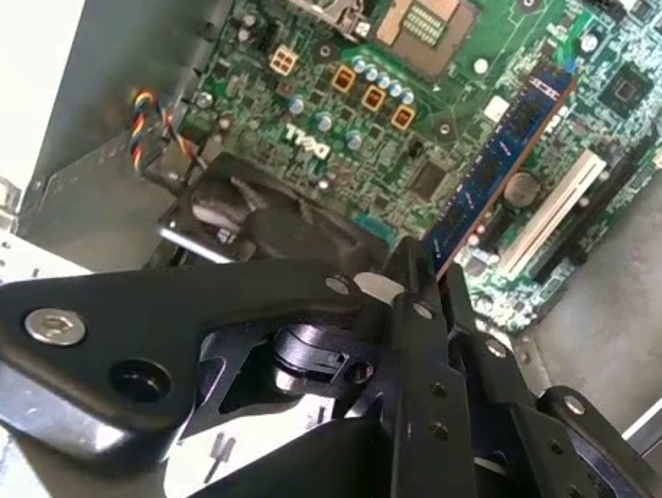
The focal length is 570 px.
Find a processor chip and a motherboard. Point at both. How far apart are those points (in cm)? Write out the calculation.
Processor chip: at (428, 19), depth: about 28.9 cm
Motherboard: at (483, 103), depth: about 31.0 cm
Offset across the image: about 4.7 cm
Depth offset = 31.0 - 28.9 = 2.1 cm
Straight-line distance = sqrt(offset across the image^2 + depth offset^2) = sqrt(4.7^2 + 2.1^2) = 5.1 cm
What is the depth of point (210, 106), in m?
0.309
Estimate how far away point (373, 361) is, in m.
0.115
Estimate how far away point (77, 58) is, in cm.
17.1
